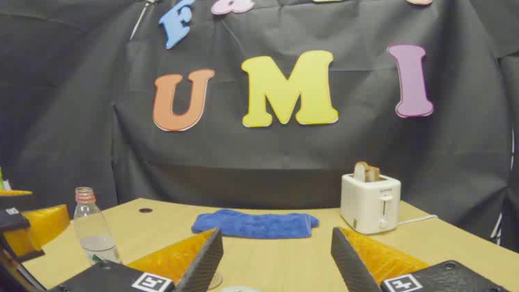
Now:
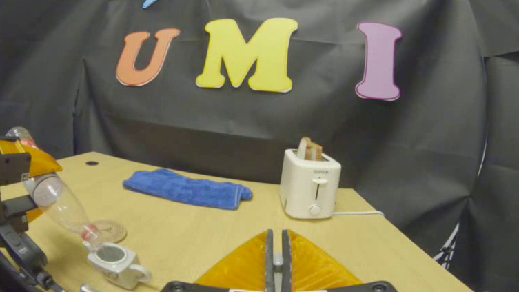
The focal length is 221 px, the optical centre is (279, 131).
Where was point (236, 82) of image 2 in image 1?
[283, 119]
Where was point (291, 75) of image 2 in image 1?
[335, 106]
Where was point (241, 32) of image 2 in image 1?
[279, 69]
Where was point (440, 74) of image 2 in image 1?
[463, 84]
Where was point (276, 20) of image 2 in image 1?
[311, 53]
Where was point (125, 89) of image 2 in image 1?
[167, 134]
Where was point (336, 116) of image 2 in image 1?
[382, 138]
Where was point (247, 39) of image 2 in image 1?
[286, 75]
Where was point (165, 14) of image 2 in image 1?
[193, 54]
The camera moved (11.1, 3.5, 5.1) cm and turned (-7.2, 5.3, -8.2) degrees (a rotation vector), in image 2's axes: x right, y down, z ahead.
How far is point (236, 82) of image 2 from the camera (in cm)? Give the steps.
In image 1: (283, 119)
Lens distortion: too large to triangulate
Depth by eye ≈ 75.8 cm
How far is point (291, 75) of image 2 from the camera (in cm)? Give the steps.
In image 1: (335, 106)
Lens distortion: too large to triangulate
Depth by eye ≈ 72.0 cm
